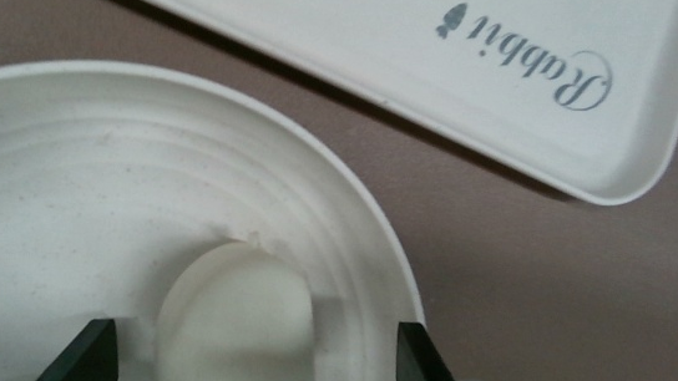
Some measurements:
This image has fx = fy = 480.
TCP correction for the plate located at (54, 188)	left 2.2 inches, up 2.3 inches
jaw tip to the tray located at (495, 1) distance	6.1 inches
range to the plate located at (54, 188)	5.4 inches
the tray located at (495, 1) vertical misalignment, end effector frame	up 4.8 inches
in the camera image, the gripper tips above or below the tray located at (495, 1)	below
